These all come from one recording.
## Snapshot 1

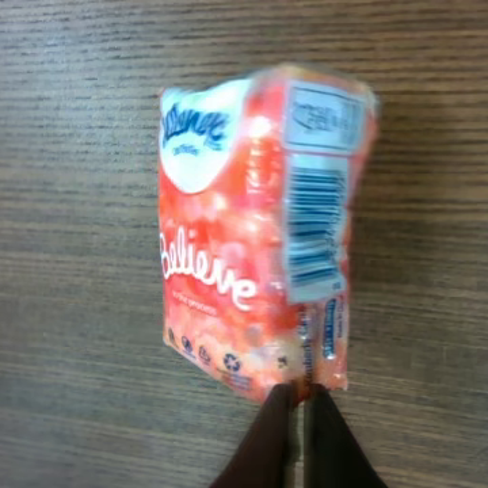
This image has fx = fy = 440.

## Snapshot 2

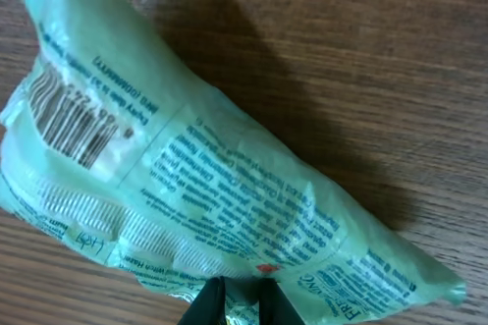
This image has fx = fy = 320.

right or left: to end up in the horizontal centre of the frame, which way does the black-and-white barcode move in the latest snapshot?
right
